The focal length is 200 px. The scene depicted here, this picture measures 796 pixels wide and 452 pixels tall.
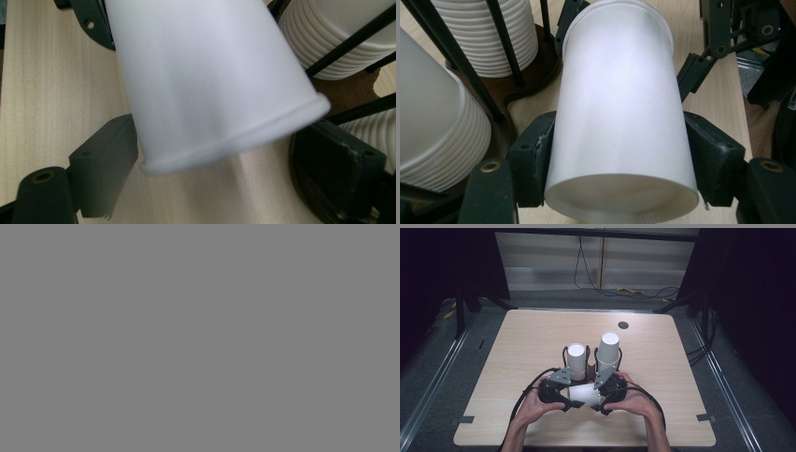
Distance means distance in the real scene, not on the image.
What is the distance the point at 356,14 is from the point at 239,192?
0.408ft

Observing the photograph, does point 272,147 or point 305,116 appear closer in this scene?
point 305,116

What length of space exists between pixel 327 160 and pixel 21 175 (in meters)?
0.173

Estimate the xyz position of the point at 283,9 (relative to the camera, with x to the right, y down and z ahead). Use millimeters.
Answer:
(73, -87, 172)

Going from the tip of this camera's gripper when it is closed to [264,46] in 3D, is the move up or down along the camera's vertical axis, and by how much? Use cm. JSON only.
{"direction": "up", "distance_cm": 2.9}

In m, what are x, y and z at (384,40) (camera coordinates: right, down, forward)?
(0.104, -0.040, 0.113)

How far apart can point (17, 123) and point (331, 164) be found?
186mm

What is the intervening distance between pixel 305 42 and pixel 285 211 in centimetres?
11.6

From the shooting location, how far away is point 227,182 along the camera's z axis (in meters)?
0.140

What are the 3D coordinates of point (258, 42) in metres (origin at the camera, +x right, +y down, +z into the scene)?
(0.021, -0.024, 0.070)

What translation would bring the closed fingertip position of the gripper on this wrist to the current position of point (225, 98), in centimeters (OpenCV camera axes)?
(0.0, -1.1, -4.6)

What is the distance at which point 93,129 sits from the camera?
0.142 meters

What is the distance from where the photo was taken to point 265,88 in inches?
2.62

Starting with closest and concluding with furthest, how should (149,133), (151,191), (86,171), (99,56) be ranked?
(86,171)
(149,133)
(151,191)
(99,56)

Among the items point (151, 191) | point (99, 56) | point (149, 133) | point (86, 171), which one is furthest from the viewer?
point (99, 56)

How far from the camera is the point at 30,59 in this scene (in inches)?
6.05

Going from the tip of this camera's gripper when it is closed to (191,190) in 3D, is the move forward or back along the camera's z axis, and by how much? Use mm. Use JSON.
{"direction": "forward", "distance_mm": 24}

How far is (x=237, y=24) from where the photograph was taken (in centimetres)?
7.0

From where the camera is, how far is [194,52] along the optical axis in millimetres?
69

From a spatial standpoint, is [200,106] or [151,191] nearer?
[200,106]

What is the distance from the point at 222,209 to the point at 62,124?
12.5 cm

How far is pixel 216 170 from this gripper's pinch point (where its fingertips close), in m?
0.045

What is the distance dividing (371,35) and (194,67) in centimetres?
9.5

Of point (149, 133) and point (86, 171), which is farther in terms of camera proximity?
point (149, 133)

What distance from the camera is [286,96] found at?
0.067 meters

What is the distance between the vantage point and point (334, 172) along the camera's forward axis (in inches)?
2.87

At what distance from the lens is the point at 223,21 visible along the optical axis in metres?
0.069
